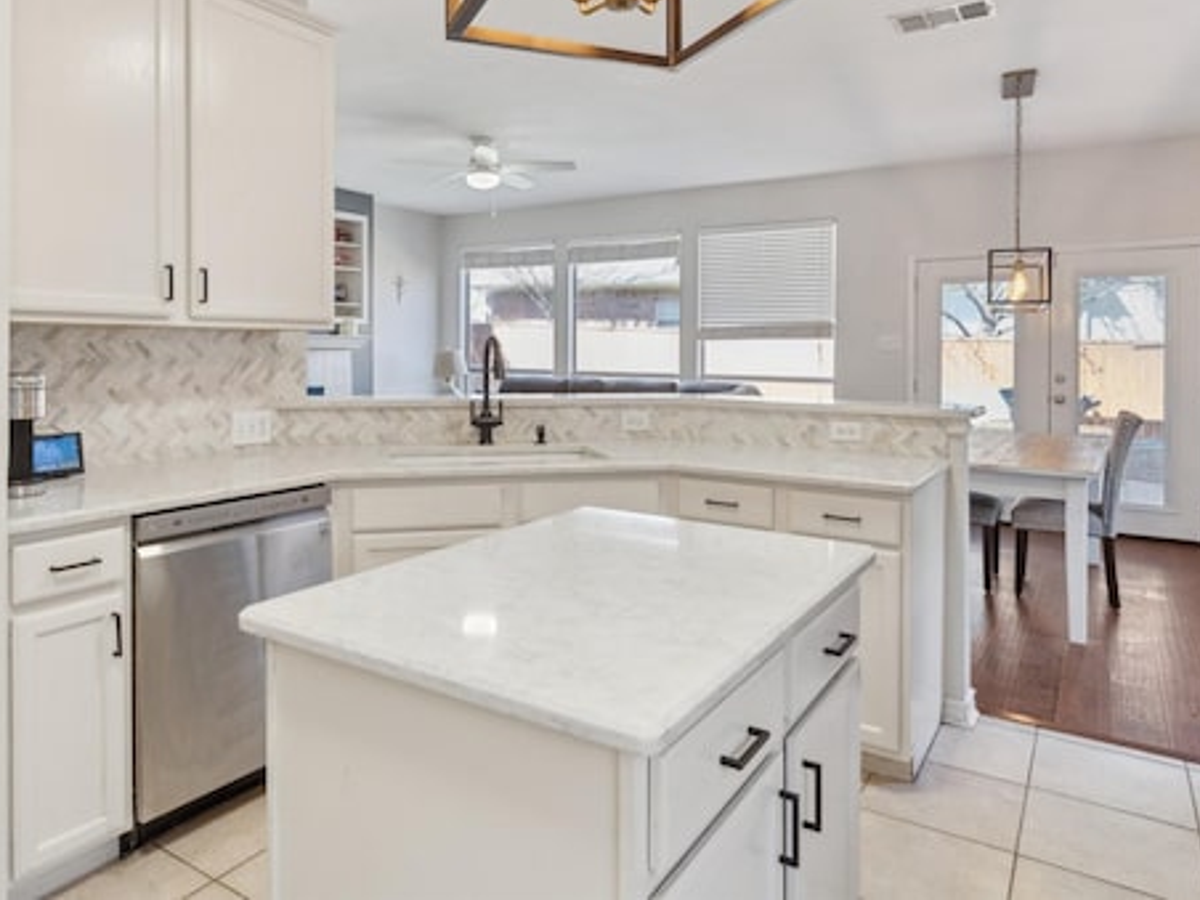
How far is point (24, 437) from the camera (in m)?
2.218
